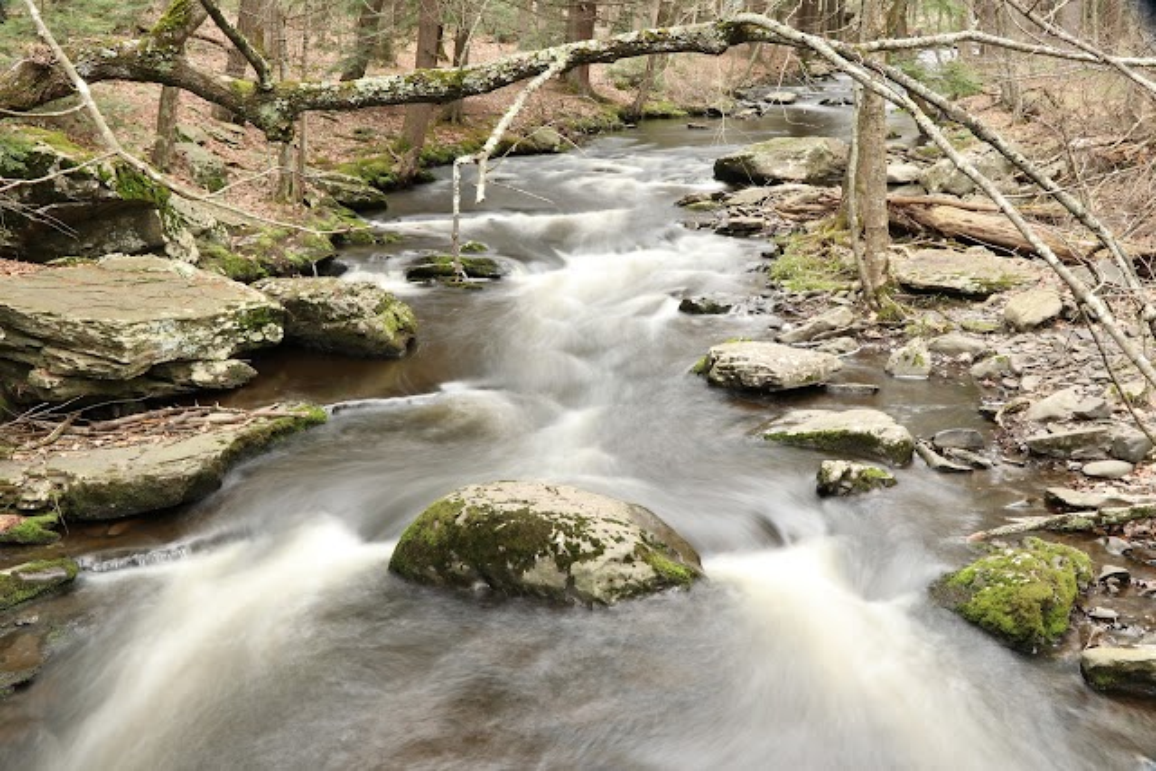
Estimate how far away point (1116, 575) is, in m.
5.633
